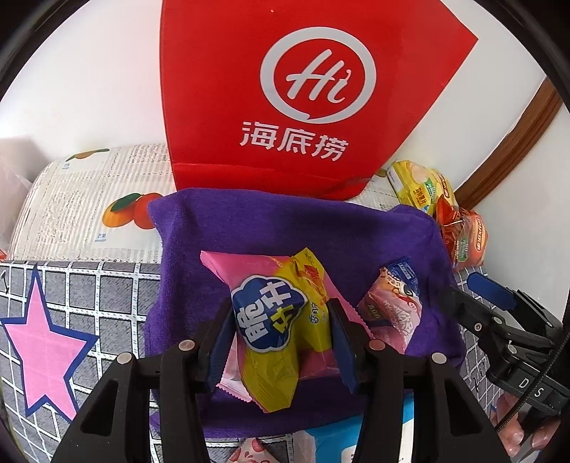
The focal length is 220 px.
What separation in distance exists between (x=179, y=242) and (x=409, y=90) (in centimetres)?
23.0

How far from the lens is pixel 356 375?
0.215 ft

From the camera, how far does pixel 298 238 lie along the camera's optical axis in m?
0.223

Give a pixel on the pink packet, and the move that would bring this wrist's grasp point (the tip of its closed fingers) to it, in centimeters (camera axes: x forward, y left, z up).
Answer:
[228, 270], offset (-2.0, 2.7, 2.3)

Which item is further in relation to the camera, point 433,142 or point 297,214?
point 433,142

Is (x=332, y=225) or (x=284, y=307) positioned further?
(x=332, y=225)

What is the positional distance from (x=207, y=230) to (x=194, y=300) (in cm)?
6.3

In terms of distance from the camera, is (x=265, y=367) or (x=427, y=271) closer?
(x=265, y=367)

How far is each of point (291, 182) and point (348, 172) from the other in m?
0.062

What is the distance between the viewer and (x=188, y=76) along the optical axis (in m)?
0.105

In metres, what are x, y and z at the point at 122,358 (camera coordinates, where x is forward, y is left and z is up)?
(0.060, 0.061, -0.043)

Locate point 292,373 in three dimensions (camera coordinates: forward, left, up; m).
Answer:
(0.099, -0.006, -0.064)

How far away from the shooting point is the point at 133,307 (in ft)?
0.519

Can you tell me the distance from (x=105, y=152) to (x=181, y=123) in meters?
0.199

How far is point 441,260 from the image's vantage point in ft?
0.806

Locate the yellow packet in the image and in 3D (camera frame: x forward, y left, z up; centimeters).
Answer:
(278, 335), at (9.5, 0.1, -4.0)

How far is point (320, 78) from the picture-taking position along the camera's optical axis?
118mm

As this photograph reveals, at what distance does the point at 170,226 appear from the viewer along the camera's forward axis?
6.69 inches

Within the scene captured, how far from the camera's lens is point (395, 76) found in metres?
0.111
